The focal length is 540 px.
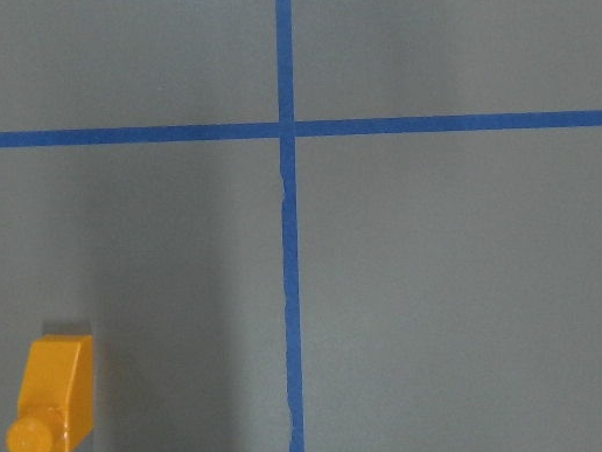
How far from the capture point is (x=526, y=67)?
1.133ft

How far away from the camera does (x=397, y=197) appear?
35.0cm

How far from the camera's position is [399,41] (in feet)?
1.129

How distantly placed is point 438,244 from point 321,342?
0.327 feet

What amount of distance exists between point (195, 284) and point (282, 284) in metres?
0.057

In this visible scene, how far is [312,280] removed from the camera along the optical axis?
1.160 ft

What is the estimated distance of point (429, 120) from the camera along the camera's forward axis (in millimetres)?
347

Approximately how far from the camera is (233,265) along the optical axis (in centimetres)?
35.3

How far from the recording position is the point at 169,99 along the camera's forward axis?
34.7cm

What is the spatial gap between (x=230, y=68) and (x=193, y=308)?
158 mm

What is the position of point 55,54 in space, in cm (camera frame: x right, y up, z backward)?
(-15.8, 11.1, -34.5)

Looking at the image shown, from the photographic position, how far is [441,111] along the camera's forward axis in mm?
347

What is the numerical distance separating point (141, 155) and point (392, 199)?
16.5 cm

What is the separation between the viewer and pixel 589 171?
0.349 metres

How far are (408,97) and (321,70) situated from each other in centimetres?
5.9

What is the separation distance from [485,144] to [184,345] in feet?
0.774

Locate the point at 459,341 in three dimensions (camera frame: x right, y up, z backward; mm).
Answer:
(104, -76, -356)

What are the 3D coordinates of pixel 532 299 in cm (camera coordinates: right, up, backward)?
(15.1, -4.8, -35.4)
